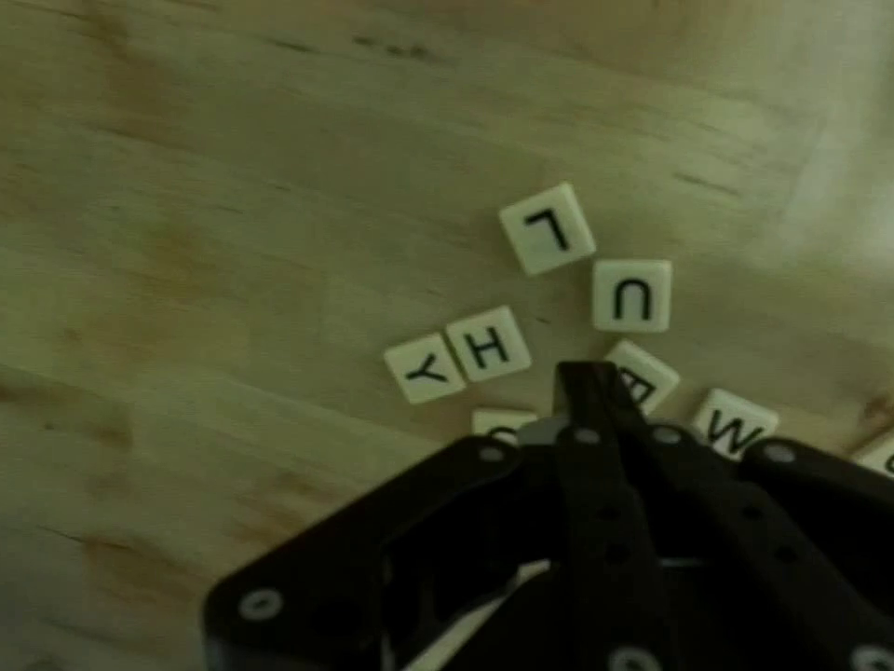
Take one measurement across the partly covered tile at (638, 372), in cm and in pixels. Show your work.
Physical span: about 2.0 cm
Edge pixels: (613, 348), (666, 398)
Apparent span = sqrt((666 - 613)^2 + (398 - 348)^2) = 73 px
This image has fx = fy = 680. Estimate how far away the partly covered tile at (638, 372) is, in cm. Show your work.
Distance = focal length * physical span / apparent span = 680 * 2.0 / 73 = 18.6 cm
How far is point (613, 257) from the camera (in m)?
0.168
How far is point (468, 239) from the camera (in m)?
0.173
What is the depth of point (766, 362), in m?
0.172
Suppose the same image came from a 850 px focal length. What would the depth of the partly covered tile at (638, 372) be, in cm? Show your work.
Distance = focal length * physical span / apparent span = 850 * 2.0 / 73 = 23.3 cm
